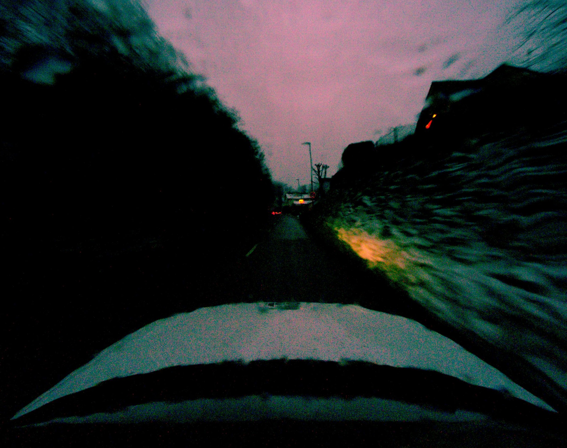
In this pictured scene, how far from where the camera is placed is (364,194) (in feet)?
31.7

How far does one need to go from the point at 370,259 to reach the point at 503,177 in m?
2.71

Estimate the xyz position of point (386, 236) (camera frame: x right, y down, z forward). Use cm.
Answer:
(237, 28, 577)

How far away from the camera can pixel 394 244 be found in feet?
17.6

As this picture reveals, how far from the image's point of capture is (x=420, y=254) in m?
4.45

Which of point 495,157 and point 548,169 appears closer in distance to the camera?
point 548,169

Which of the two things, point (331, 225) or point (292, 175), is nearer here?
point (331, 225)

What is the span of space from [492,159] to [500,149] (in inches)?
8.8

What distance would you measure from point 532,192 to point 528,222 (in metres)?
0.58

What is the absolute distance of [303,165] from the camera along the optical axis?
2317 centimetres

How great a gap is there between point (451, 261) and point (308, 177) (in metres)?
20.2

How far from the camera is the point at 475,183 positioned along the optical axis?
470cm

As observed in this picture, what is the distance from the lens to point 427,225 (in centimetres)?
497

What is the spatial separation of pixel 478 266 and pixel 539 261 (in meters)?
0.60

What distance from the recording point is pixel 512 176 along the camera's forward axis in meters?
4.08

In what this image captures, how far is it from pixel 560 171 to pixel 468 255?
5.27ft

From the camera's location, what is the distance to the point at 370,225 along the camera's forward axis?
22.9 feet

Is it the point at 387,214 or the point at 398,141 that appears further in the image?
the point at 398,141

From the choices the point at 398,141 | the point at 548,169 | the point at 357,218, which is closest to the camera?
the point at 548,169

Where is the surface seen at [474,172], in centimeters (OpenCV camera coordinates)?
(376, -99, 491)

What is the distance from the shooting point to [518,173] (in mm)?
4036

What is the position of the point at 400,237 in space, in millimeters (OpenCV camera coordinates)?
(2525, 281, 5437)

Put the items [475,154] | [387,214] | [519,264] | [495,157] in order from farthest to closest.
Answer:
1. [387,214]
2. [475,154]
3. [495,157]
4. [519,264]
